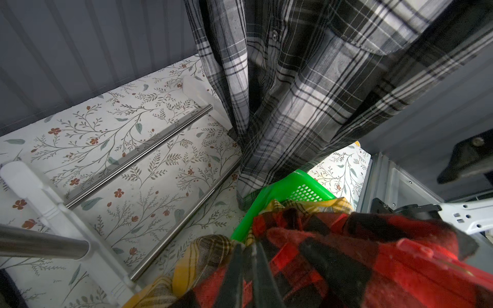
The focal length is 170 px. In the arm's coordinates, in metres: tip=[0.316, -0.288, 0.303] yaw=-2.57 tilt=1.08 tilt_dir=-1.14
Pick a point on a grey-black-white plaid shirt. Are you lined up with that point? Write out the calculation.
Grey-black-white plaid shirt: at (314, 68)
Going straight down, the gripper lands at: (206, 270)
Offset right in the picture ≈ 0.073 m
Offset up in the picture ≈ 0.169 m
Picture right, in the arm's axes = (cos(yaw), sin(yaw)) = (cos(-2.57), sin(-2.57)) = (-0.841, -0.541)
Picture up, in the arm's axes = (-sin(yaw), cos(yaw)) = (0.541, -0.841)
Move = offset right · picture right + offset up · picture up = 0.073 · (-0.841, -0.541) + 0.169 · (0.541, -0.841) = (0.030, -0.182) m
Target = tip + move = (0.316, -0.288) + (0.030, -0.182) = (0.346, -0.470) m
Distance to move = √(0.030² + (-0.182)²) = 0.184 m
Lined up (within 0.02 m)? 0.184 ≥ 0.02, so no
